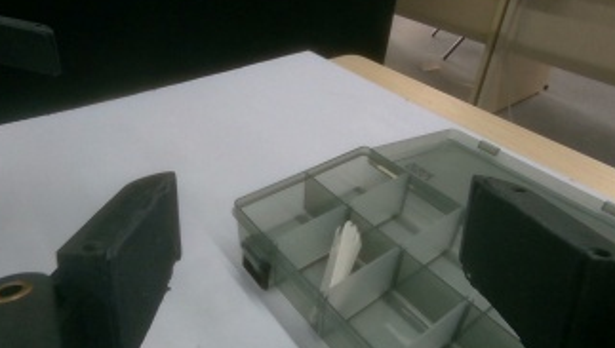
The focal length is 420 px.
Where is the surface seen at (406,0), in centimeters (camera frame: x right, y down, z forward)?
(43.3, -76.3, 183.7)

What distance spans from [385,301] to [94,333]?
0.235 metres

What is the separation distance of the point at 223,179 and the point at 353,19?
1068mm

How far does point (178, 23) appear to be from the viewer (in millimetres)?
810

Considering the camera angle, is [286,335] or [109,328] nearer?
[109,328]

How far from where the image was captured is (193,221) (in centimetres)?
32.6

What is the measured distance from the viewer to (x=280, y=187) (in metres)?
0.306

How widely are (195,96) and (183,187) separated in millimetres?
177

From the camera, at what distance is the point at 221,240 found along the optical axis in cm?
31.0

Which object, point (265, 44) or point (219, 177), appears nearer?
point (219, 177)

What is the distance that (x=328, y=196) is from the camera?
303 millimetres

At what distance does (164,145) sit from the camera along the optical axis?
0.410 metres

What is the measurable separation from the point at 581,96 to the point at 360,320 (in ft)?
7.113

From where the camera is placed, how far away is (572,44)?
1.367m

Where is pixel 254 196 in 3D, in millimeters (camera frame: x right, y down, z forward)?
(-38, 16, 292)

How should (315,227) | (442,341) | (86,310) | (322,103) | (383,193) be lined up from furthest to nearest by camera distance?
1. (322,103)
2. (383,193)
3. (315,227)
4. (442,341)
5. (86,310)

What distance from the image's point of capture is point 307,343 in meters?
0.248

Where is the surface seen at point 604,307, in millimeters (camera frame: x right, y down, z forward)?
(47, 21, 68)

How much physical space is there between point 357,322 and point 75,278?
0.736ft

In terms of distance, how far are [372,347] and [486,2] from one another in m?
1.641

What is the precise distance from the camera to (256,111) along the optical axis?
1.557 ft

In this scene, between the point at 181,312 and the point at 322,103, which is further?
the point at 322,103

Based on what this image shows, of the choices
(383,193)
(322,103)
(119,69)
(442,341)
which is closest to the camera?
(442,341)
